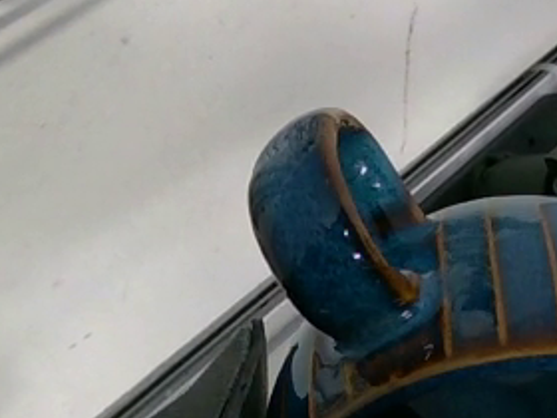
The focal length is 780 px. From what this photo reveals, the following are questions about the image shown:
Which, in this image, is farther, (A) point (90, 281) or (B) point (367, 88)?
(B) point (367, 88)

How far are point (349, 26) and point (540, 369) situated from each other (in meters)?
0.381

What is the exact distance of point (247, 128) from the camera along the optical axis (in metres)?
0.407

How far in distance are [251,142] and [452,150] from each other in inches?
5.64

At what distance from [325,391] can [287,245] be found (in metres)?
0.020

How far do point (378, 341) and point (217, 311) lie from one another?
0.304 m

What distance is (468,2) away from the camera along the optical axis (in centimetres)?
50.1

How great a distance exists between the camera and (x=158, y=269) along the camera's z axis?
1.238 ft

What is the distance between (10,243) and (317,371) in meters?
0.267

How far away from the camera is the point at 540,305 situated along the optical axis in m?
0.089

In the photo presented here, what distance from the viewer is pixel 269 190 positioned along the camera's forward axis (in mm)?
99

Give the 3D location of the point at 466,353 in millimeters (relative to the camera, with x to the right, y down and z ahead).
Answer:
(22, 17, 87)

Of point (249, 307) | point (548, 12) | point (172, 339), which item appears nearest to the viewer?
point (172, 339)

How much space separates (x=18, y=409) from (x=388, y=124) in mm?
253

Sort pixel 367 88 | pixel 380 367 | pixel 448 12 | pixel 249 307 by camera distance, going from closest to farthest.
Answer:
pixel 380 367, pixel 249 307, pixel 367 88, pixel 448 12

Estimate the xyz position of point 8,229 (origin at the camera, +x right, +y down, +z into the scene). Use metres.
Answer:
(-0.115, 0.009, 0.341)

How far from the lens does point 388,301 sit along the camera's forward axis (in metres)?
0.095

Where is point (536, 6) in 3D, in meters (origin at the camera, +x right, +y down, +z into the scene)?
(0.179, -0.140, 0.538)

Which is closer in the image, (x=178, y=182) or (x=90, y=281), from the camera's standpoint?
(x=90, y=281)

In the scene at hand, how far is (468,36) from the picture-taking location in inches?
19.63

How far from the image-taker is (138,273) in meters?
0.371

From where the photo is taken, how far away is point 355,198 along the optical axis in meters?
0.097
